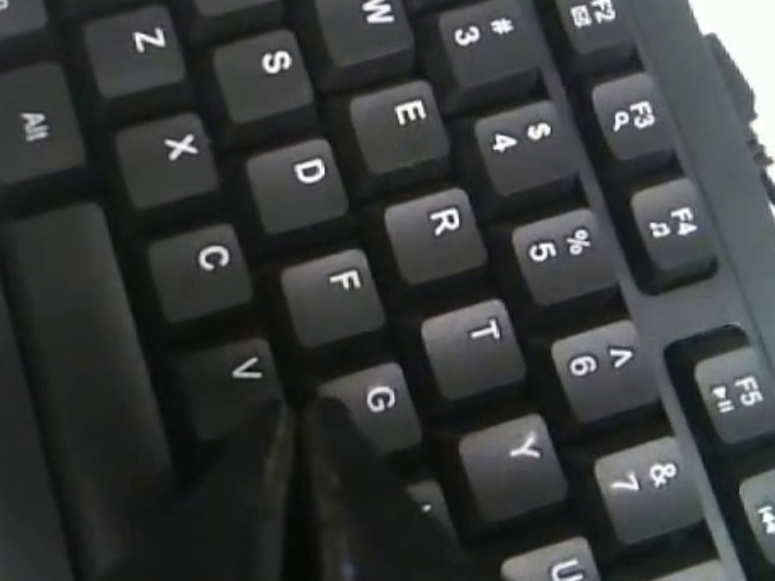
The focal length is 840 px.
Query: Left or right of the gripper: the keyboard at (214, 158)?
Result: Left.
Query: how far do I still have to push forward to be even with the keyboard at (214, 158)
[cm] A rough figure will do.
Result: Approximately 3 cm.
